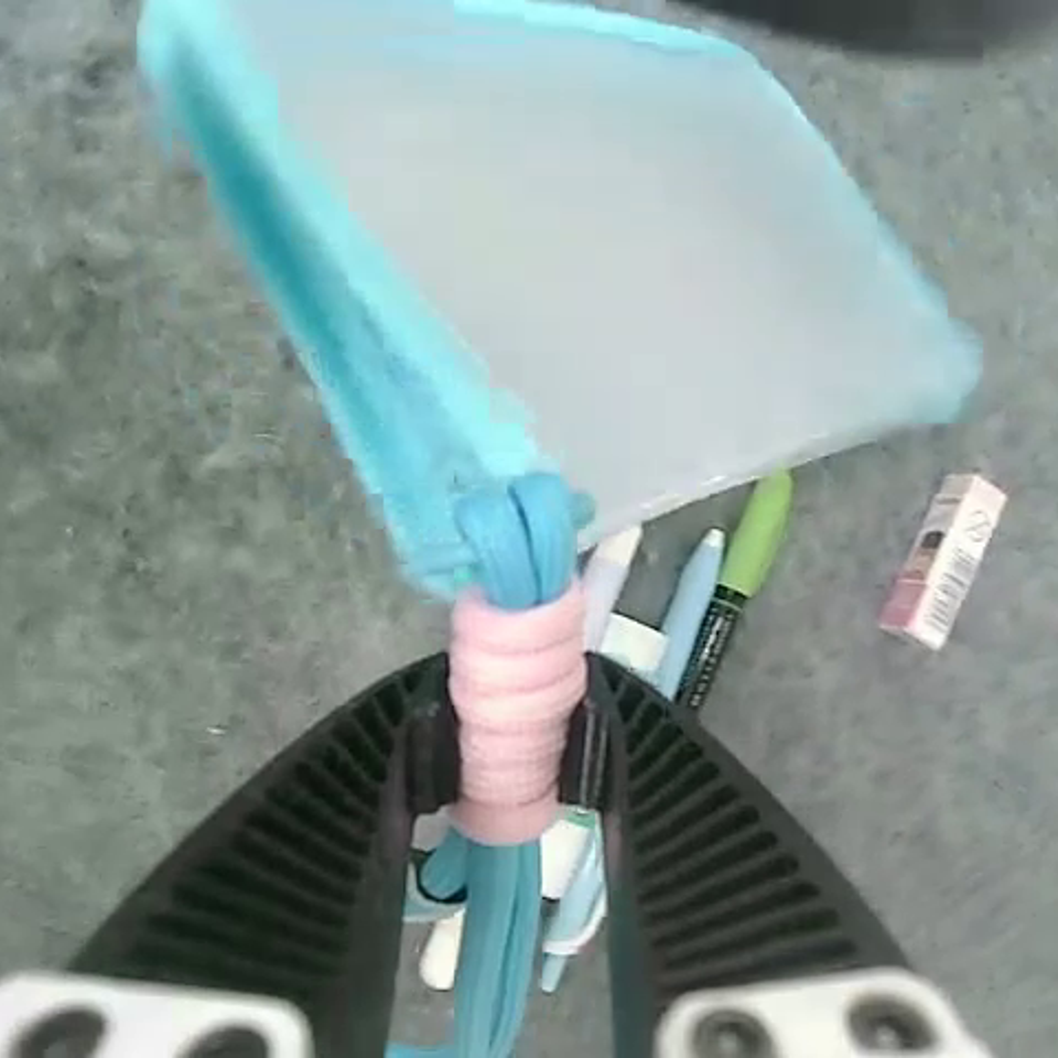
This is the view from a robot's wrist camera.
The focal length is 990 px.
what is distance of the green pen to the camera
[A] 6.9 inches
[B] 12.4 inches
[B]

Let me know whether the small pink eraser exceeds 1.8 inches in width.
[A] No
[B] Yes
[A]

